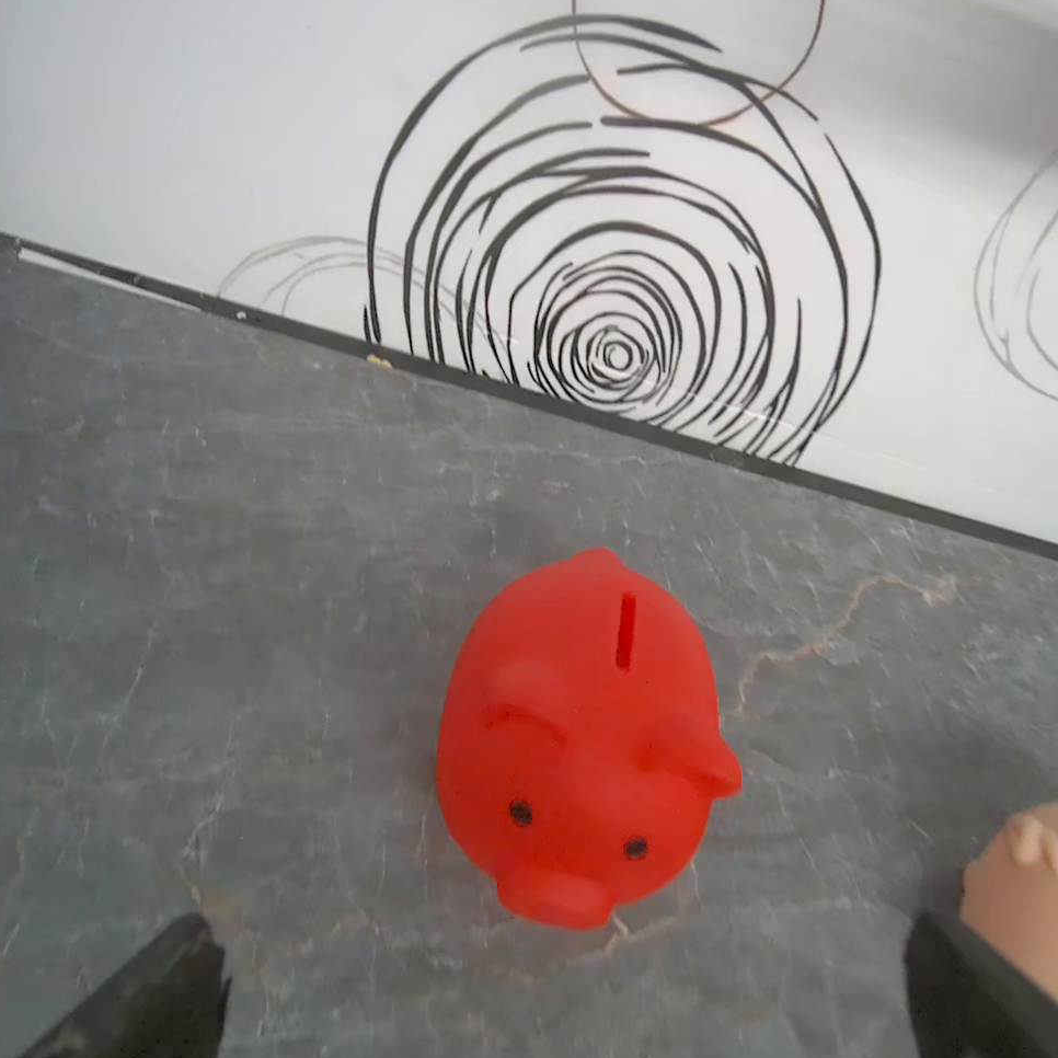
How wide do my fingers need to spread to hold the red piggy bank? 10.3 centimetres
